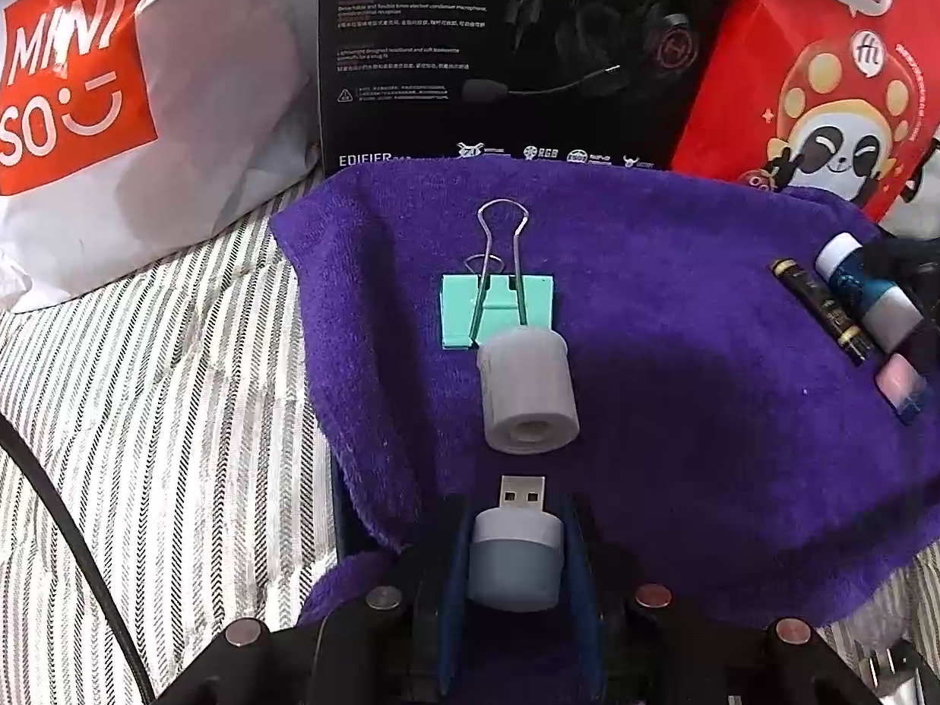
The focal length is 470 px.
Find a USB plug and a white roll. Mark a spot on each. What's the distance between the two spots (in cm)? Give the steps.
USB plug: pixel (516, 550), depth ≈ 10.1 cm
White roll: pixel (529, 390), depth ≈ 13.4 cm
Difference across the image ≈ 3.6 cm
Depth difference = 13.4 - 10.1 = 3.3 cm
Straight-line distance = √(difference across the image² + depth difference²) = √(3.6² + 3.3²) = 4.9 cm
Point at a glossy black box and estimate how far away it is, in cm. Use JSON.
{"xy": [523, 7], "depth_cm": 16.6}
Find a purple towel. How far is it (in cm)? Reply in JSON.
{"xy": [675, 409], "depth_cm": 17.1}
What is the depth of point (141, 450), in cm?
13.1
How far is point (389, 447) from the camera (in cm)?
12.0
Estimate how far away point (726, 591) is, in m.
0.13
